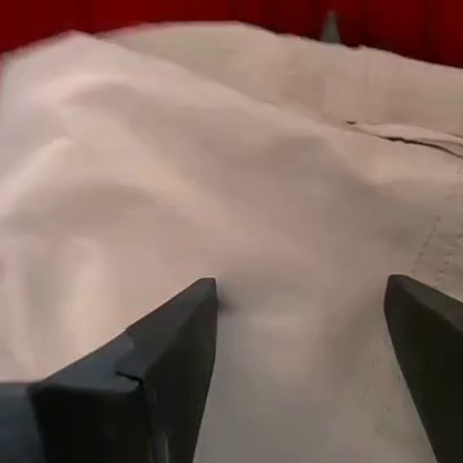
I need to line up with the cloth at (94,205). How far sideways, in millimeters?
left 61 millimeters
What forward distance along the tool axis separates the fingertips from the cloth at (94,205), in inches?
1.0 inches
